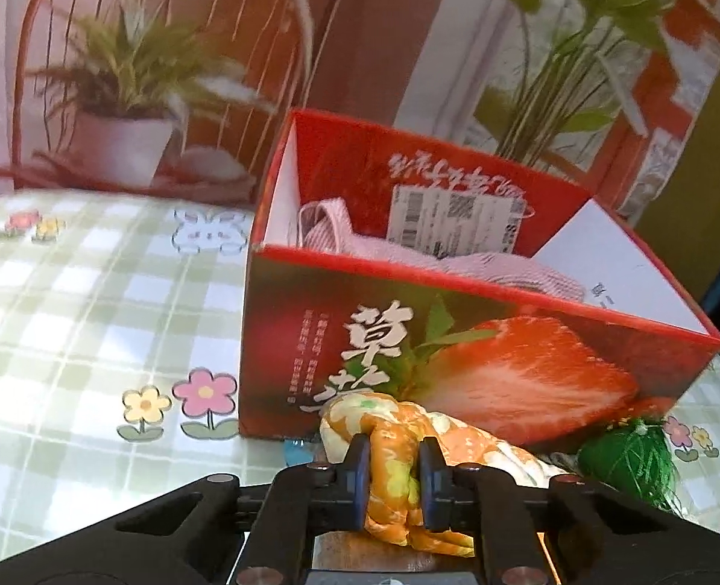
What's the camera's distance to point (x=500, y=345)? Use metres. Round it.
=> 0.21
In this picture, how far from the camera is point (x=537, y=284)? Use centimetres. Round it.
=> 36
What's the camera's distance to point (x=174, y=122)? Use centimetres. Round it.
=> 47
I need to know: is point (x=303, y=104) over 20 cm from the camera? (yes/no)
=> yes
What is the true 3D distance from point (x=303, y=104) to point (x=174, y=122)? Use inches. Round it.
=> 6
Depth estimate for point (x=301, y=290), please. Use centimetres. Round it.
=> 19
